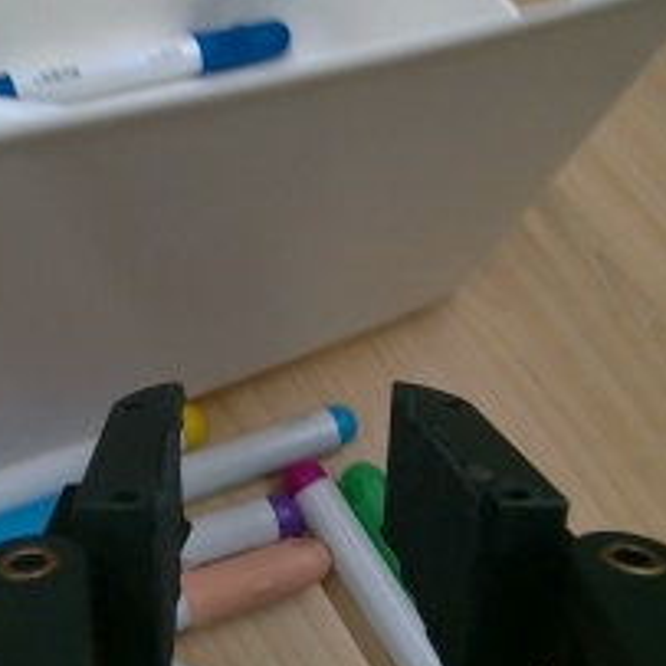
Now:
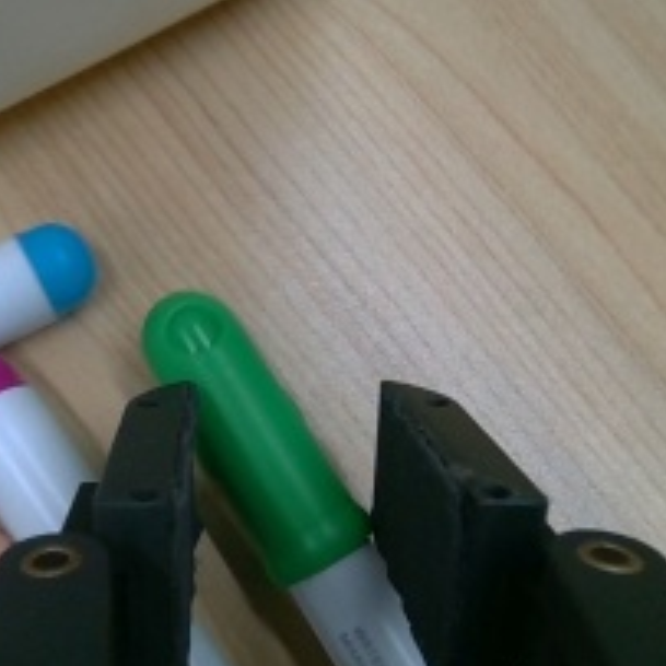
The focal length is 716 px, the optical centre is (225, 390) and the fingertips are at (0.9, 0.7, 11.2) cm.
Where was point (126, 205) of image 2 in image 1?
[363, 402]
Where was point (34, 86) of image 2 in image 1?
[324, 340]
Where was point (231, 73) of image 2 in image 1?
[414, 348]
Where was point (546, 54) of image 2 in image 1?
[559, 351]
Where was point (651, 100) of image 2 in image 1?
[609, 381]
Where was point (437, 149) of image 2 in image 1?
[508, 394]
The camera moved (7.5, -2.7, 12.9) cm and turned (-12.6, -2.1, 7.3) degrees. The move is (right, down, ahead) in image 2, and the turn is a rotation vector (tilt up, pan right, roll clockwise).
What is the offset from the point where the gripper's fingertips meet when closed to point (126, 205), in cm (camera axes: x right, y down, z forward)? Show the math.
Same point in image 1: (363, 402)
Lens distortion: small
Without the rotation = (363, 402) rotated by (12.6, 2.1, -7.3) degrees = (384, 222)
Disparity in x = 384 - 126 = 258 px
Pixels from centre = 384 - 225 = 159 px
Depth = (focal length * move right - pixels from centre * move ahead) / disparity = (716 * 7.5 - 159 * 12.9) / 258 = (5370 - 2051.1) / 258 = 3318.9 / 258 = 12.9 cm
Right of the camera = (x - centre x) * depth / focal length = (126 - 225) * 12.9 / 716 = -1.8 cm
Down from the camera = (y - centre y) * depth / focal length = (205 - 390) * 12.9 / 716 = -3.3 cm
Offset = (right, down, depth) - fingertips = (-1.8, -3.3, 12.9) - (0.9, 0.7, 11.2) = (-2.7, -4.0, 1.7) cm
Between the fingers? no
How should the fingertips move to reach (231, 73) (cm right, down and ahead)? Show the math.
Same point in image 1: (414, 348)
Lens distortion: small
Without the rotation = (414, 348) rotated by (12.6, 2.1, -7.3) degrees = (433, 157)
Disparity in x = 433 - 231 = 202 px
Pixels from centre = 433 - 225 = 208 px
Depth = (focal length * move right - pixels from centre * move ahead) / disparity = (716 * 7.5 - 208 * 12.9) / 202 = (5370 - 2683.2) / 202 = 2686.8 / 202 = 13.3 cm
Right of the camera = (x - centre x) * depth / focal length = (231 - 225) * 13.3 / 716 = 0.1 cm
Down from the camera = (y - centre y) * depth / focal length = (73 - 390) * 13.3 / 716 = -5.9 cm
Offset = (right, down, depth) - fingertips = (0.1, -5.9, 13.3) - (0.9, 0.7, 11.2) = (-0.8, -6.6, 2.1) cm
Between the fingers? no
